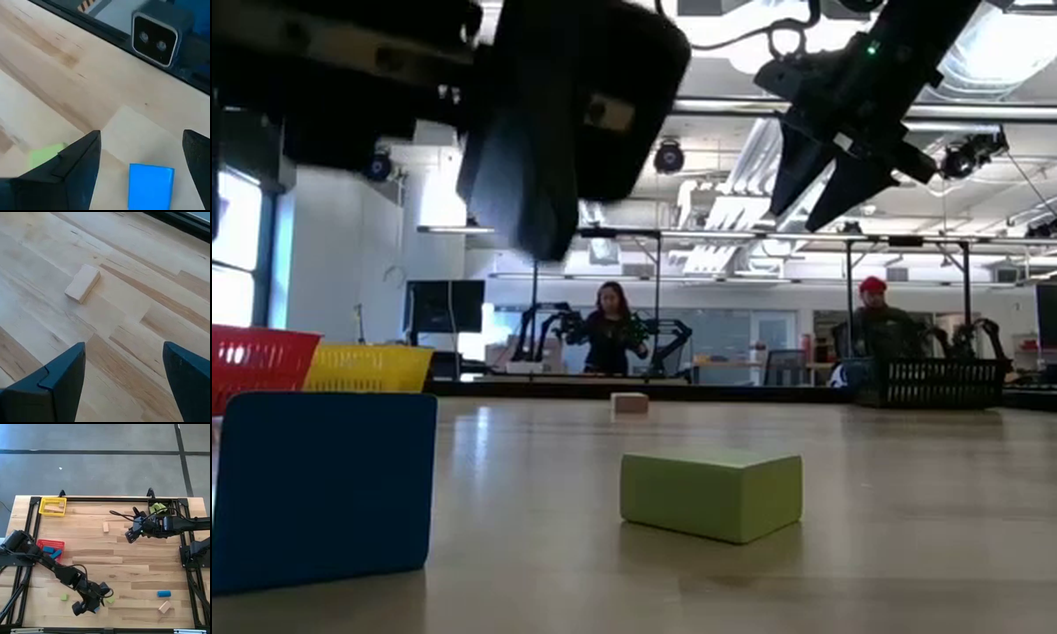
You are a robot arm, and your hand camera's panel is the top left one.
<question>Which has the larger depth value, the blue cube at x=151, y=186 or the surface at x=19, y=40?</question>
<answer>The surface at x=19, y=40</answer>
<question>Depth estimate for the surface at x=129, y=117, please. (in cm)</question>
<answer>16.9 cm</answer>
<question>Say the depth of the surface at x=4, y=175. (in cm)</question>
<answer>16.7 cm</answer>
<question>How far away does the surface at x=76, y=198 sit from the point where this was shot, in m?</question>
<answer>0.069 m</answer>
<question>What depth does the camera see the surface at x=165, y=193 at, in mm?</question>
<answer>119 mm</answer>
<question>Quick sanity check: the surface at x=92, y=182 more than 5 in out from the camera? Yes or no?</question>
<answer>No</answer>
